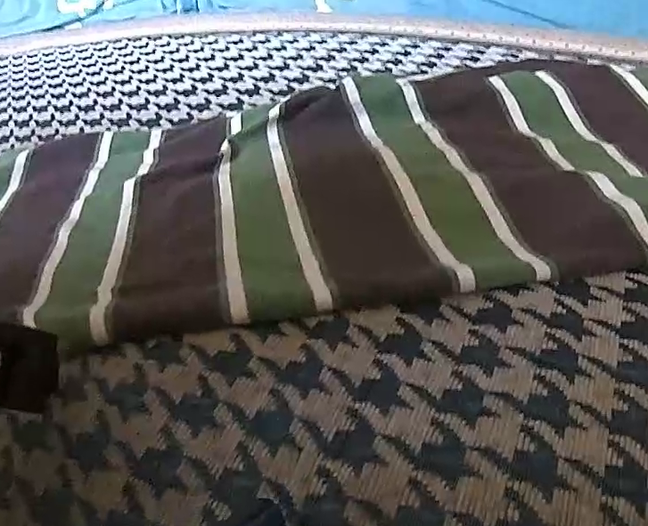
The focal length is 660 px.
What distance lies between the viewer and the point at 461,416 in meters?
0.180

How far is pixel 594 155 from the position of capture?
296 millimetres

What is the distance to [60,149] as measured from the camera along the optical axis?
14.16 inches

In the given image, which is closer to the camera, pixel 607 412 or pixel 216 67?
pixel 607 412

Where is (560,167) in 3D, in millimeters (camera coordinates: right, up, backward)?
(106, 46, -289)

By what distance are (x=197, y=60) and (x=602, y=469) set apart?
17.81 inches

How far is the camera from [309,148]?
0.329 meters

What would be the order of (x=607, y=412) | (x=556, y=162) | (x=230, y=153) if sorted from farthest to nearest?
(x=230, y=153) → (x=556, y=162) → (x=607, y=412)

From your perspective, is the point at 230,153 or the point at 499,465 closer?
the point at 499,465

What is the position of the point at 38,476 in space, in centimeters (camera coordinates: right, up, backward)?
(-8.7, -5.8, -17.7)

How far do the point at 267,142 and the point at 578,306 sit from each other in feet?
0.614

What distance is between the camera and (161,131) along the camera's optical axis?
37.0cm

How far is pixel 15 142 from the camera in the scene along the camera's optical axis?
1.427 feet

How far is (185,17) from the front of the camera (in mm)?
608

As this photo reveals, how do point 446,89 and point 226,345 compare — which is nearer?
point 226,345

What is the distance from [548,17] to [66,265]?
1.416ft

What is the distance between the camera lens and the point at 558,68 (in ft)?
1.142

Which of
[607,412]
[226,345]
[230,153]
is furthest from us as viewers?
[230,153]

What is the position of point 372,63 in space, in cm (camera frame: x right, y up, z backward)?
(2.9, 14.2, -45.8)

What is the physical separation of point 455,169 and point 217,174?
116 millimetres

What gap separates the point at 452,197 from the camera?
0.273 m

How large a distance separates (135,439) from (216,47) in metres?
0.421

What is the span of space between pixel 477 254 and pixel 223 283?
0.305 ft
